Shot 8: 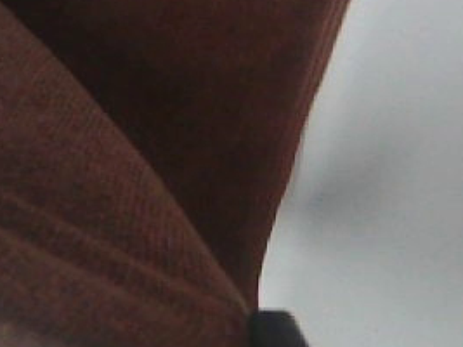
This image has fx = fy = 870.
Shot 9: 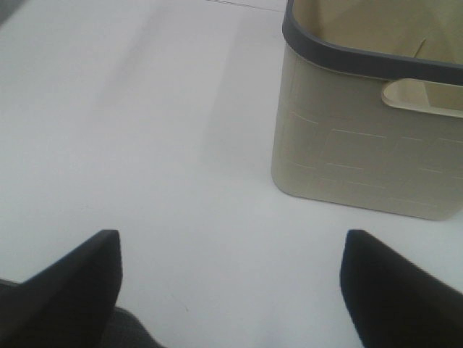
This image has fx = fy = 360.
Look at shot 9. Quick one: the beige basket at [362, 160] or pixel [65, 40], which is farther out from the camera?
pixel [65, 40]
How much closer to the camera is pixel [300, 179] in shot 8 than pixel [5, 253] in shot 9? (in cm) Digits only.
9.6
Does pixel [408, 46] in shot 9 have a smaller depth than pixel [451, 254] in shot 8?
No.
